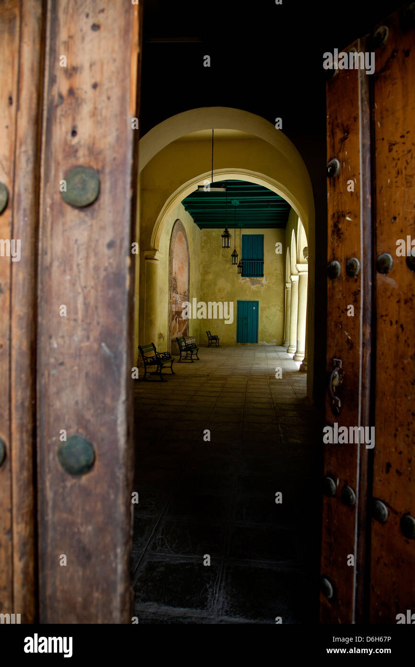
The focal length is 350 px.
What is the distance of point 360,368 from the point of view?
108cm

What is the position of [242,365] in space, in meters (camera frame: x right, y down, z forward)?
(1.07, 0.99, 10.60)

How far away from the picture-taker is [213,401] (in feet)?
19.1

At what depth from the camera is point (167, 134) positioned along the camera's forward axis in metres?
5.26

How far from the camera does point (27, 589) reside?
82 centimetres

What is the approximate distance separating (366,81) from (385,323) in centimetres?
77

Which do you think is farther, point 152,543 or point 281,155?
point 281,155

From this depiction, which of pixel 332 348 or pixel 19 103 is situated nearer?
pixel 19 103

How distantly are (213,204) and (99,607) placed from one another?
14.5 m

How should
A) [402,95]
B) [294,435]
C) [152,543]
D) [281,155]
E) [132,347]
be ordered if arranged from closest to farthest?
1. [132,347]
2. [402,95]
3. [152,543]
4. [294,435]
5. [281,155]

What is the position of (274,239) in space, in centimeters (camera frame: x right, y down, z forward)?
(355, -497, 1847)

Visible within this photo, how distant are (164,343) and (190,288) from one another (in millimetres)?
5169

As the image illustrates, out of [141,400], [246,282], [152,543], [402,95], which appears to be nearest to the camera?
[402,95]

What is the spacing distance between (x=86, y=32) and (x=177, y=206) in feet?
42.8

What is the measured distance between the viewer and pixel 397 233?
40.2 inches

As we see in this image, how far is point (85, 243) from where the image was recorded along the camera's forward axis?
30.2 inches

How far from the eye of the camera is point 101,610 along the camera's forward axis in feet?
2.54

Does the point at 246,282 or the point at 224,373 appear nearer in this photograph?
the point at 224,373

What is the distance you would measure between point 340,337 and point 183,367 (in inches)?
360

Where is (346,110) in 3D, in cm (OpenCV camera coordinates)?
(45, -72, 112)

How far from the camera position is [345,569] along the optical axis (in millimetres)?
1107

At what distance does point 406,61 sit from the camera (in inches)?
39.2

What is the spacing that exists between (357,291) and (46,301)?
89cm
